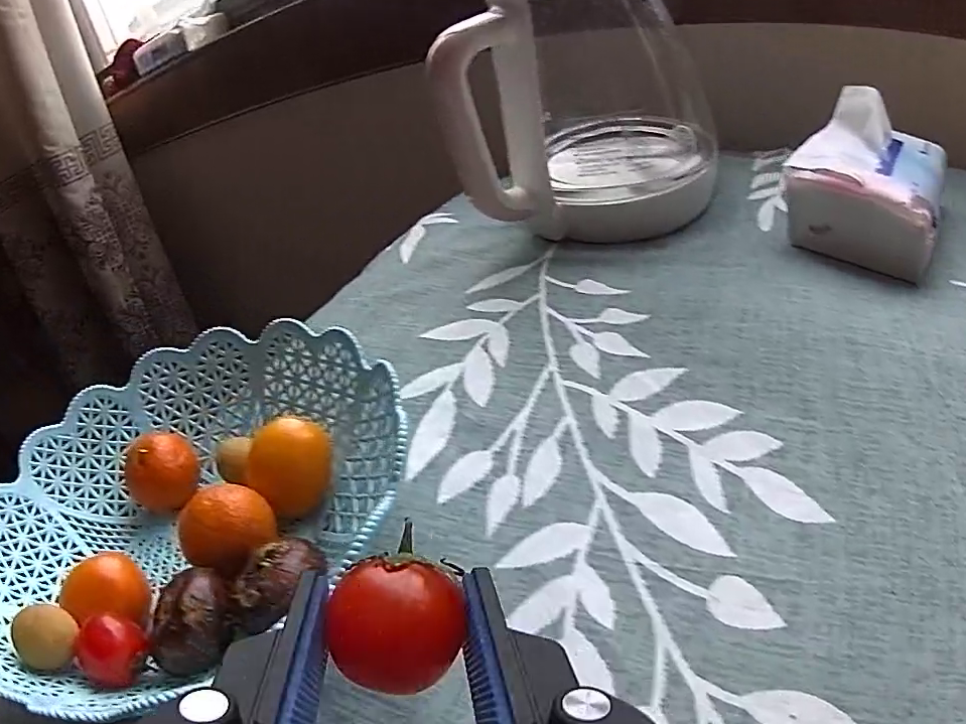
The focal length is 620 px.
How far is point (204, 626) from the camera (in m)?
0.205
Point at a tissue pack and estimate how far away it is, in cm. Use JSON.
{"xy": [864, 189], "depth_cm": 25.1}
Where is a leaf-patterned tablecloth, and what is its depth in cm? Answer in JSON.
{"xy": [753, 532], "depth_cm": 19.7}
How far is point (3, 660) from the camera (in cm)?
19.6
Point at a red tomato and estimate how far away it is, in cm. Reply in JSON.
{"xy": [398, 624], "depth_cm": 11.2}
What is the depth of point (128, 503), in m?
0.306
